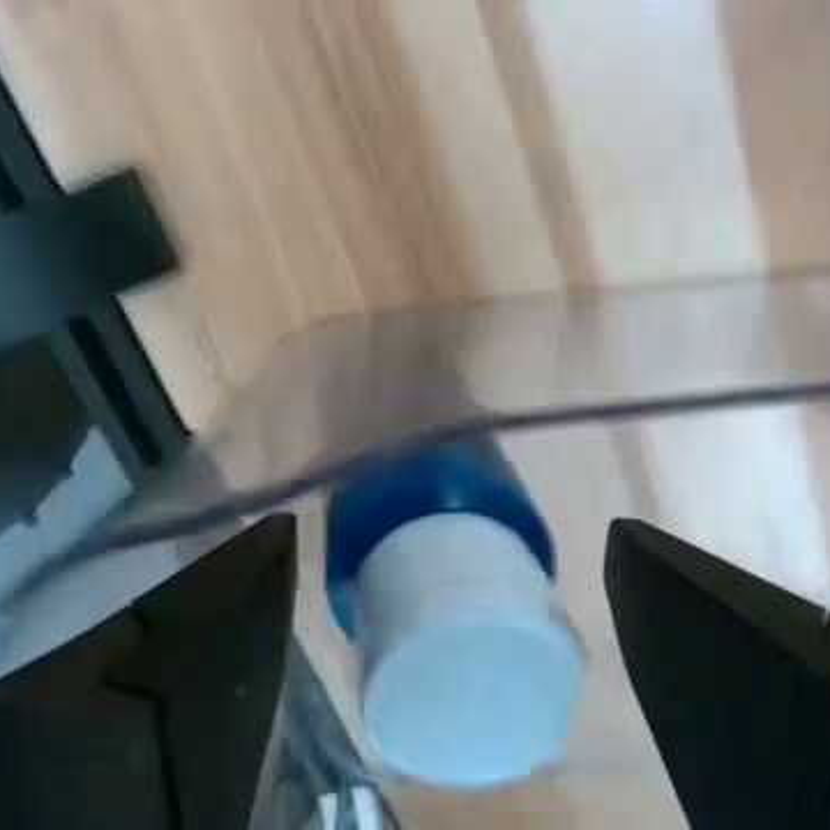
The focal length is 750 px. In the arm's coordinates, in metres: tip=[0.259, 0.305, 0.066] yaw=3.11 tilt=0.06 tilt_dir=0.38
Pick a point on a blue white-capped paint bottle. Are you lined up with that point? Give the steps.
Blue white-capped paint bottle: pixel (439, 635)
Spot straight below the gripper: (454, 544)
Gap right in the image ≈ -0.002 m
Gap up in the image ≈ 0.008 m, ignoring height (the point only appears below the landing spot because of the viewpoint)
Image right, in the arm's axes = (cos(yaw), sin(yaw)) = (cos(3.11), sin(3.11)) = (-1.000, 0.032)
Image up, in the arm's axes = (-sin(yaw), cos(yaw)) = (-0.032, -1.000)
Move = gap right × image right + gap up × image up = -0.002 × (-1.000, 0.032) + 0.008 × (-0.032, -1.000) = (0.002, -0.008) m
Target = tip + move = (0.259, 0.305) + (0.002, -0.008) = (0.261, 0.297) m
Distance to move = √(0.002² + (-0.008)²) = 0.008 m
Lined up (within 0.02 m)? 0.008 < 0.02, so yes
